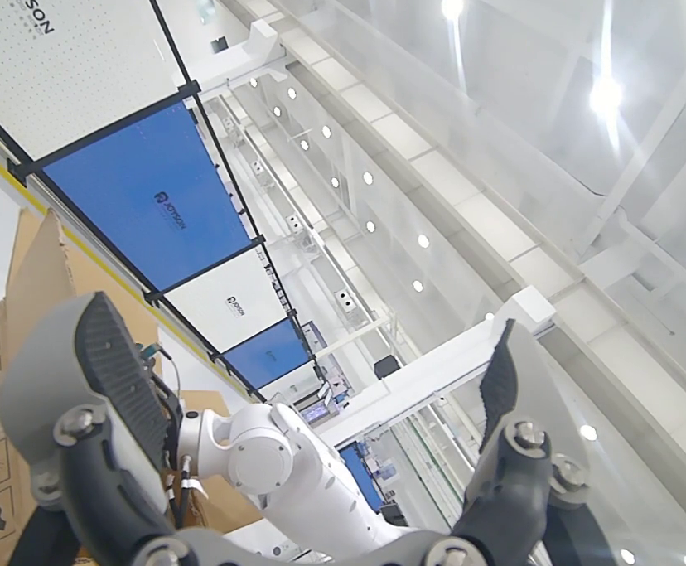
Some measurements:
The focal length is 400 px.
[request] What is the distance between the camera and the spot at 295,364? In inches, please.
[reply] 237.8
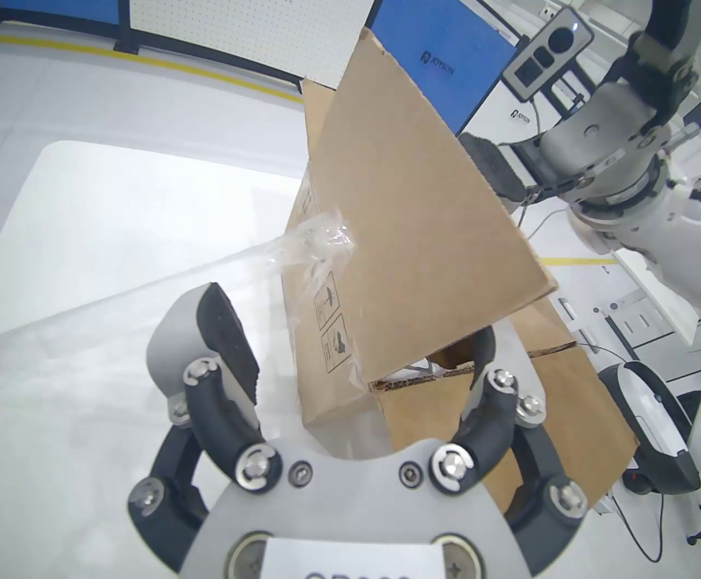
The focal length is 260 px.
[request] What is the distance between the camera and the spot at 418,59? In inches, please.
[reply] 84.8
